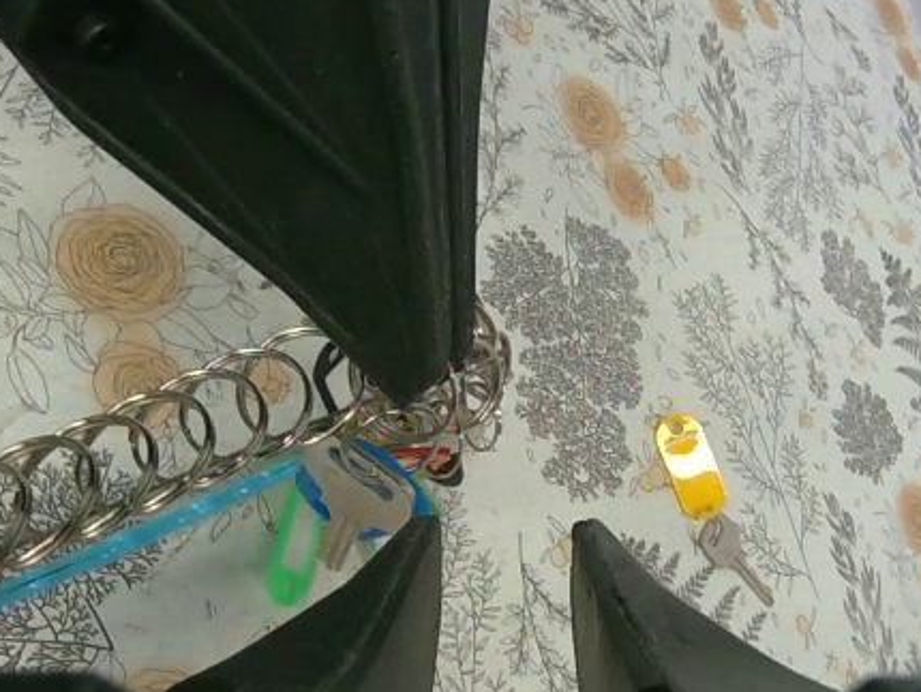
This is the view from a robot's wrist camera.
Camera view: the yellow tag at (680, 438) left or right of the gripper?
right

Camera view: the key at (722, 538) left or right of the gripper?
right

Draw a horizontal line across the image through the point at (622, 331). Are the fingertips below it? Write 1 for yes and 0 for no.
1

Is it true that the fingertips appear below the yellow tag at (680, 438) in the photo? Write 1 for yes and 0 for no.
1

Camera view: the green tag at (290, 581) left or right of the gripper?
left

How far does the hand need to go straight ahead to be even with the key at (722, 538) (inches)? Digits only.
5.0

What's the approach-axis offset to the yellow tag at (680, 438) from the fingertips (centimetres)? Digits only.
16.0

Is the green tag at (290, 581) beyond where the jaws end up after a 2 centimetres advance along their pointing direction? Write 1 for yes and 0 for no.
1

